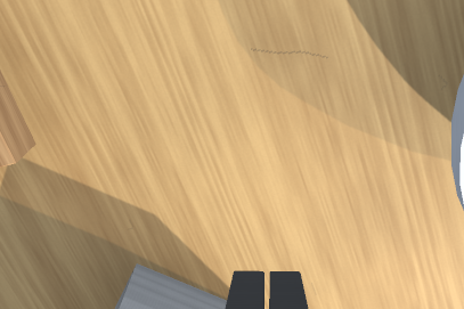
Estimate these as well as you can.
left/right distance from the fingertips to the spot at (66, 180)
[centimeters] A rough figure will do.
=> left 8
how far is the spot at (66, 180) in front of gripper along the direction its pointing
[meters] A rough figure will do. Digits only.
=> 0.10
